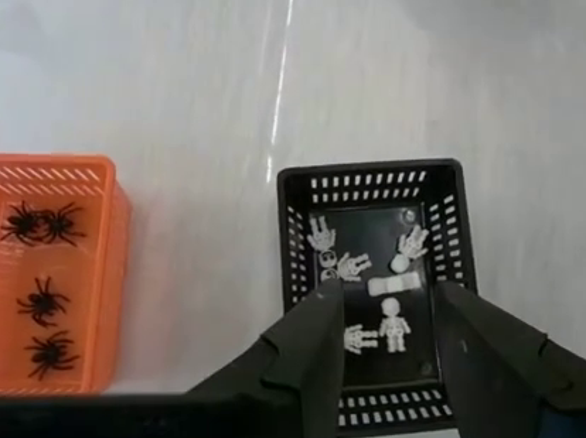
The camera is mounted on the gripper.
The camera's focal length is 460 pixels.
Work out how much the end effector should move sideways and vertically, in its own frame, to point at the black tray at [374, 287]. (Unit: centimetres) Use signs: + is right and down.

(0.6, 9.1)

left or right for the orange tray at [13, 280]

left

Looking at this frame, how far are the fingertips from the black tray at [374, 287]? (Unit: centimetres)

19.7

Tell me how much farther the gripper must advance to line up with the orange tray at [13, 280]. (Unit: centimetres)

17.2

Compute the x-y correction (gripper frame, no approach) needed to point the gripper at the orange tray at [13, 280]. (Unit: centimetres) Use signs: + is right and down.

(-23.4, 8.5)

